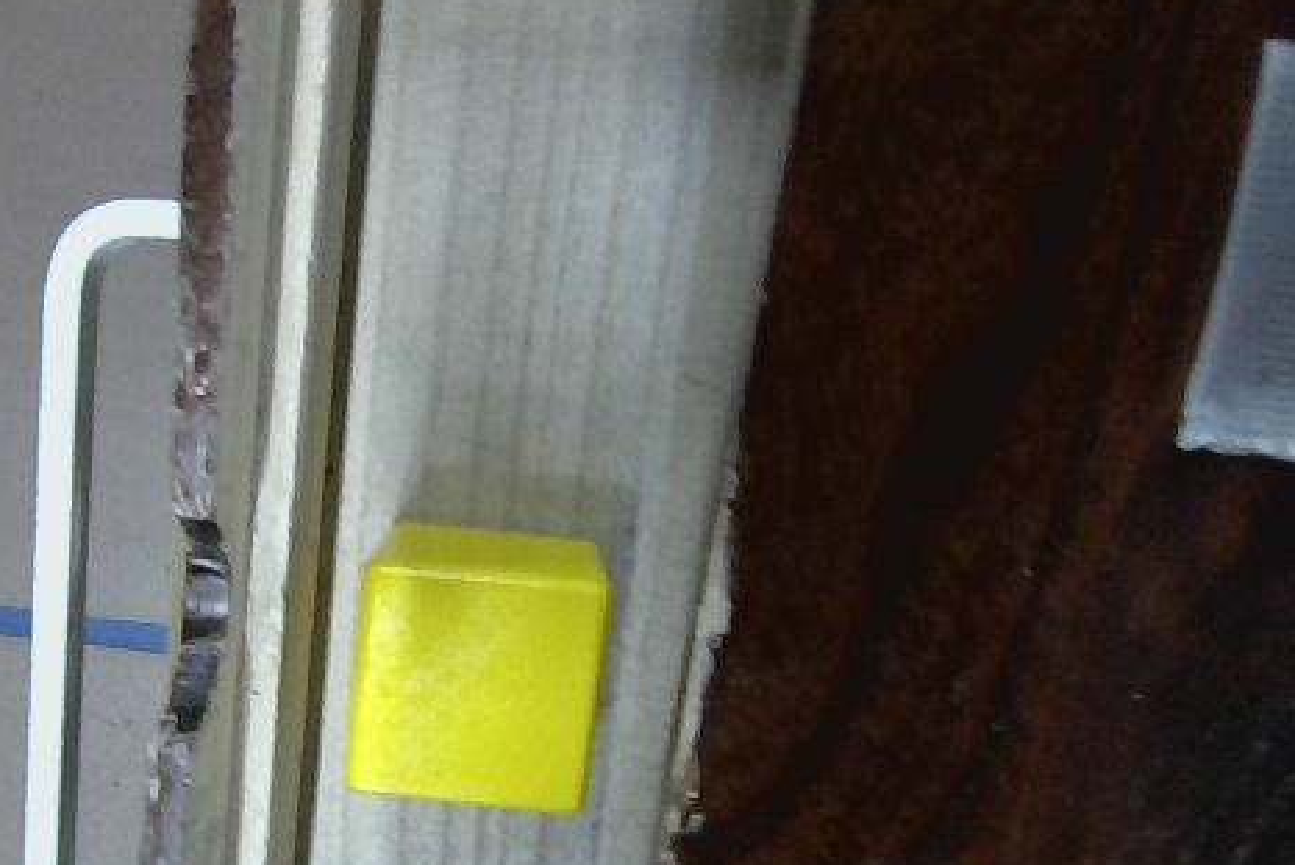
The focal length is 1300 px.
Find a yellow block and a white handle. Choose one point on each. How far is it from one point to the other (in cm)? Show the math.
Yellow block: pixel (482, 635), depth ≈ 25.3 cm
White handle: pixel (118, 226), depth ≈ 25.4 cm
Difference in the image plane ≈ 10.7 cm
Depth difference = 25.4 − 25.3 = 0.1 cm
Distance = √(difference in the image plane² + depth difference²) = √(10.7² + 0.1²) = 10.7 cm
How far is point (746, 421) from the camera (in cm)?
21.0
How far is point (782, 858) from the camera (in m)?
0.225
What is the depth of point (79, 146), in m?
0.414
